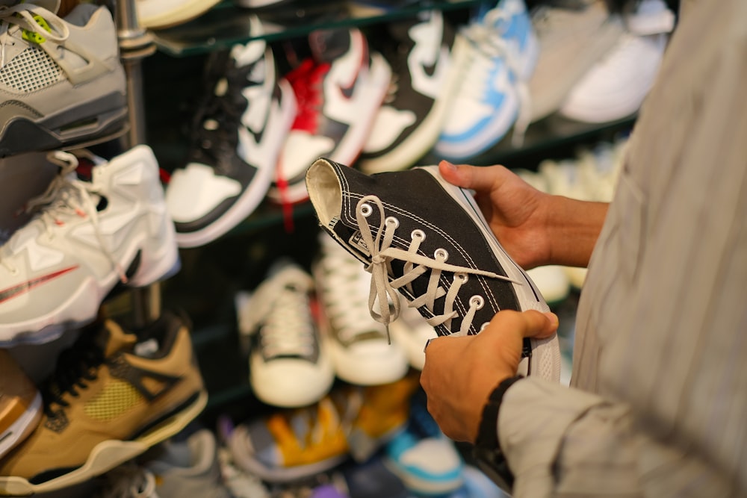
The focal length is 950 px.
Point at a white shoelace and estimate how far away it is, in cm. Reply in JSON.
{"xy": [412, 272], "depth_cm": 83.5}
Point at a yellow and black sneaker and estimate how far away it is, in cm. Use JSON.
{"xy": [323, 431], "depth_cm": 125.4}
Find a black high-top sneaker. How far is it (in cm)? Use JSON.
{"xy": [427, 252], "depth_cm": 83.2}
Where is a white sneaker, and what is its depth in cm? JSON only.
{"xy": [352, 320], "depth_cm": 116.5}
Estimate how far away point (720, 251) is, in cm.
60.7
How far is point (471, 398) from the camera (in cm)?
70.6
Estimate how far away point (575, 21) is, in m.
1.26
